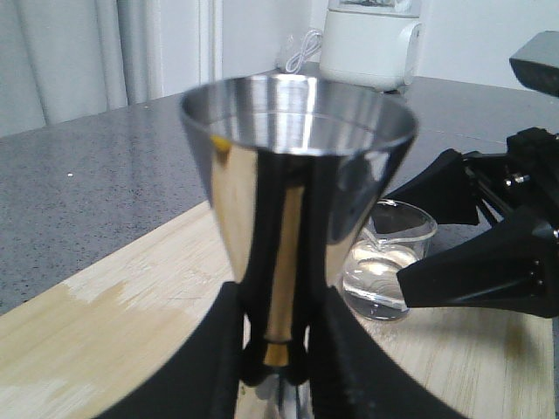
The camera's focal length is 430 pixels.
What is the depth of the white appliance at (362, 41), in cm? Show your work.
Physical size ≈ 21.1 cm
Edge pixels: (323, 36), (416, 48)
Apparent size = sqrt((416 - 323)^2 + (48 - 36)^2) = 94 px
Depth = focal length * physical size / apparent size = 430 * 21.1 / 94 = 96.5 cm
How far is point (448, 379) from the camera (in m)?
0.230
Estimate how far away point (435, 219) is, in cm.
30.0
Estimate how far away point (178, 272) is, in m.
0.295
